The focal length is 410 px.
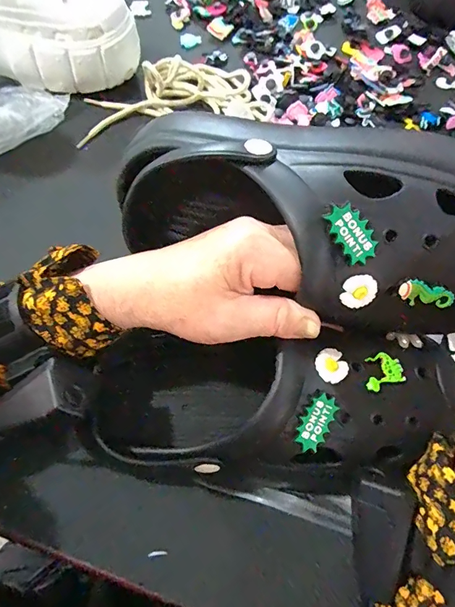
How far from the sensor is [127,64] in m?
0.456

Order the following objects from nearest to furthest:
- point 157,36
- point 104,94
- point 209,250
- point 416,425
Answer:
point 209,250
point 416,425
point 104,94
point 157,36

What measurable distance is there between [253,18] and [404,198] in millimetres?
455

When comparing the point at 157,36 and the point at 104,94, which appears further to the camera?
the point at 157,36

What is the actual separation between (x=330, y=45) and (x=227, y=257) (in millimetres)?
471

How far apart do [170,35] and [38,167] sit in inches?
10.30

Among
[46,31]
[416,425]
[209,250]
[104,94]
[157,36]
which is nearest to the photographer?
[209,250]

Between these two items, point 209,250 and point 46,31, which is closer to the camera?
point 209,250

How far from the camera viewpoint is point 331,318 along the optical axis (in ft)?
0.762

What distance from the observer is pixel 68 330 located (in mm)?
235

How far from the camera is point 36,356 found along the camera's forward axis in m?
0.246

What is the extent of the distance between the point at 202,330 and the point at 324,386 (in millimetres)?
83

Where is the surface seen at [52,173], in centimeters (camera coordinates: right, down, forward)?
(-18.8, -14.1, 44.6)

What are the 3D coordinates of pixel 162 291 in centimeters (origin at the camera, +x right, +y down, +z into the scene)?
(-3.3, -0.6, 21.0)

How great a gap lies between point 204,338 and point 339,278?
7.9cm

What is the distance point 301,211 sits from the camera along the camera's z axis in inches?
8.50

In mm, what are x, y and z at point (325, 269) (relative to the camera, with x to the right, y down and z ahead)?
(53, -18, 217)

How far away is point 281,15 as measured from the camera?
21.50 inches

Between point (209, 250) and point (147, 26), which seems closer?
point (209, 250)

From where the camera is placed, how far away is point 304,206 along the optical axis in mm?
217

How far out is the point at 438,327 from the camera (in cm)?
25.6

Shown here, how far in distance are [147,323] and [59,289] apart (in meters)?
0.053

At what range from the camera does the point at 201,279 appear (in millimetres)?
204
